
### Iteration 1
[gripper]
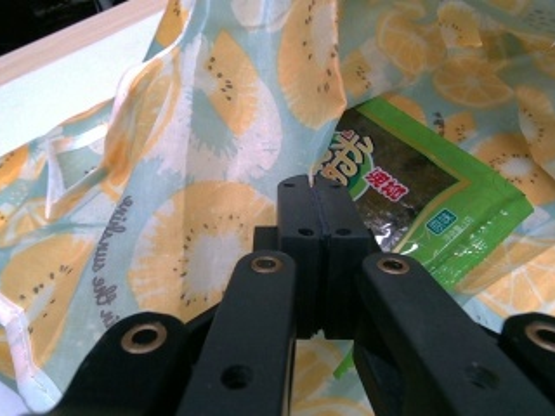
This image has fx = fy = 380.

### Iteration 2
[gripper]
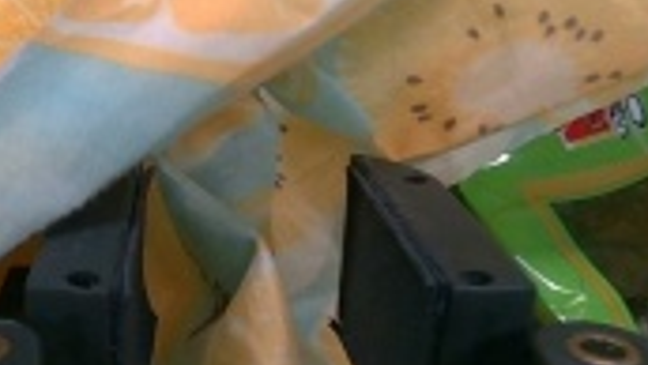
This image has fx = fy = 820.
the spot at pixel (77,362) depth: 7.4 cm
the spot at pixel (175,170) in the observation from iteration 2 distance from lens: 10.1 cm
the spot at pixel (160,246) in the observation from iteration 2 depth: 10.2 cm
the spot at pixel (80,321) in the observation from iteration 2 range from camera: 7.4 cm
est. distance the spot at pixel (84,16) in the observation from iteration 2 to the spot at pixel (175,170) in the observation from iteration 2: 2.2 cm
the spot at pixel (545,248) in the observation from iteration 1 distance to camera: 15.7 cm
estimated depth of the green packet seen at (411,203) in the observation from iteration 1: 16.6 cm
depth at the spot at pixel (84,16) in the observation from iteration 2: 9.3 cm
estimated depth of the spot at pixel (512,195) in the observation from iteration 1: 16.1 cm
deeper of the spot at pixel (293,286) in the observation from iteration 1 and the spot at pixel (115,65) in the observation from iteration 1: The spot at pixel (115,65) in the observation from iteration 1
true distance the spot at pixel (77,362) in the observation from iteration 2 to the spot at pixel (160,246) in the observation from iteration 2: 3.0 cm
